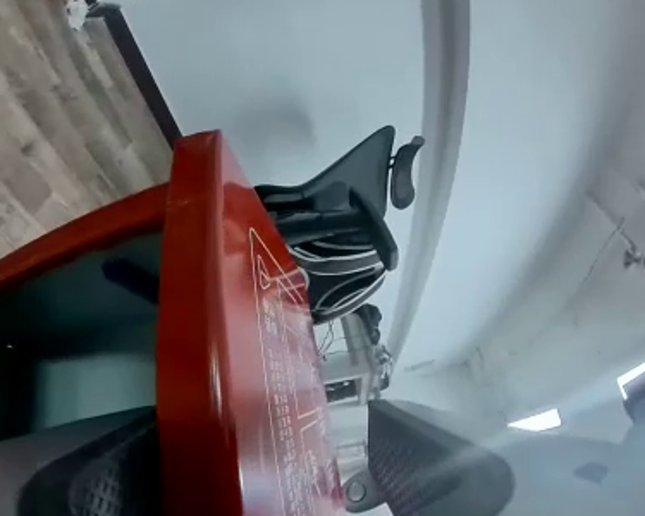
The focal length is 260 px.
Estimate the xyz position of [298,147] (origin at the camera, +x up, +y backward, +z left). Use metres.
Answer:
(0.586, -1.327, 0.114)

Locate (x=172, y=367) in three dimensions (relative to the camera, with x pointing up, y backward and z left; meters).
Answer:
(-0.039, -0.078, 0.053)

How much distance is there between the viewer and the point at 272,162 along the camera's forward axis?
1359 millimetres

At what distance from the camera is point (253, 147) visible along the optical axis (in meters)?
1.286

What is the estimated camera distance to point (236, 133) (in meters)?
1.220

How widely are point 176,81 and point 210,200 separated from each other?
1.342m

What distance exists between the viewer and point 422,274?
2174 millimetres

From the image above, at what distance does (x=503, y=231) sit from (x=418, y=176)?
83.5 cm

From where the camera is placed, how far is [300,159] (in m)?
1.375

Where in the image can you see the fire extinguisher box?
[62, 374]

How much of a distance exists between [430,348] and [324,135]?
9.075ft

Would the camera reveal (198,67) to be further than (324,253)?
Yes

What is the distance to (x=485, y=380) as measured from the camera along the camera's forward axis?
3.645 m

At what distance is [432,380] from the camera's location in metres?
4.008

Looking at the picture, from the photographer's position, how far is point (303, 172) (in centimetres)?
143.2

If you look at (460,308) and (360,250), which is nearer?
(360,250)

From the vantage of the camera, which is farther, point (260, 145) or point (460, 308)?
point (460, 308)

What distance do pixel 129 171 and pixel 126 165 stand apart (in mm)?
23
